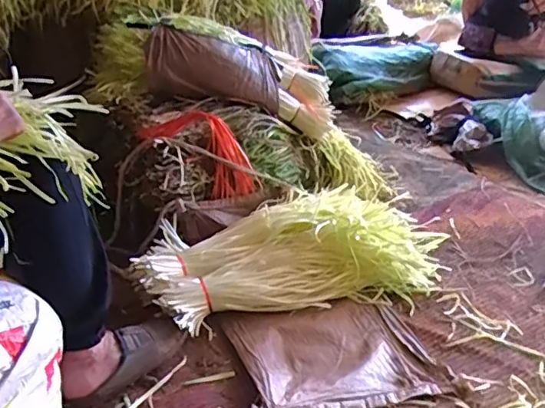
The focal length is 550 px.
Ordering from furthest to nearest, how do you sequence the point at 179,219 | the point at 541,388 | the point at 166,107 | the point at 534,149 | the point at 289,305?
the point at 534,149 > the point at 166,107 > the point at 179,219 > the point at 289,305 > the point at 541,388

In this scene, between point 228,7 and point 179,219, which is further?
point 228,7

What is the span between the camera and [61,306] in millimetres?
900

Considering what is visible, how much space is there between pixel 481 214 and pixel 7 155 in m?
1.139

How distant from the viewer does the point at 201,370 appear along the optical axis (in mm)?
980

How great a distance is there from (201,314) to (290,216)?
0.294 metres

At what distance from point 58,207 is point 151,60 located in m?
0.615

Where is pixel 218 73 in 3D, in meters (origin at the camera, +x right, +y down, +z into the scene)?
(-0.136, -0.328, 1.381)

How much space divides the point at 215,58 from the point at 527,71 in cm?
162.4

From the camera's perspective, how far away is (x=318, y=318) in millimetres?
1085

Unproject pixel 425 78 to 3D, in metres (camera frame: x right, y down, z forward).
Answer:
(0.686, -0.562, 2.466)

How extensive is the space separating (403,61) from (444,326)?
1.625 m

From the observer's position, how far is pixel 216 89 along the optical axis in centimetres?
137.6

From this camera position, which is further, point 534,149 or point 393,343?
point 534,149

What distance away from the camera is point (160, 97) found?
53.50 inches

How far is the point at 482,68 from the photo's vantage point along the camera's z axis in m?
2.349

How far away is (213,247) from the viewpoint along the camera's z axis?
45.57 inches

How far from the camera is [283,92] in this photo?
1445 millimetres

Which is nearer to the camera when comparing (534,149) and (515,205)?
(515,205)

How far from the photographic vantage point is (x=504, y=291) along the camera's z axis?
1184 mm

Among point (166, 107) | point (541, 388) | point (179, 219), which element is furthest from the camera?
point (166, 107)

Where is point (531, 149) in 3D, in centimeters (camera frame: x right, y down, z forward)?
(81.6, -17.3, 173.5)

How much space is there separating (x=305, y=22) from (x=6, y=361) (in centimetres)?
171.8
